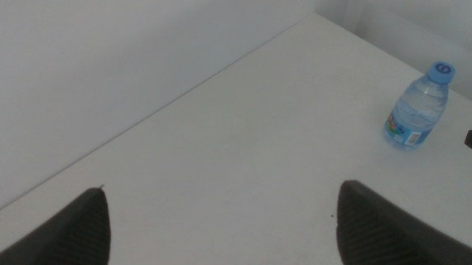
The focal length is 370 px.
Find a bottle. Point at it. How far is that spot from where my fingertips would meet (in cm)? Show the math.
Where the fingertips would meet: pixel (222, 213), depth ≈ 11.9 cm
Bottle: pixel (415, 115), depth ≈ 53.8 cm
Forward = object depth - fingertip depth = 53.8 - 11.9 = 41.9 cm
Right of the fingertips ≈ 28.9 cm
Down from the fingertips ≈ -3.2 cm
Total distance = √(forward² + right² + down²) = √(41.9² + 28.9² + (-3.2)²) = 51.0 cm
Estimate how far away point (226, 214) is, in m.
0.578
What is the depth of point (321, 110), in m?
0.686
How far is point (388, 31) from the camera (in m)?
0.900
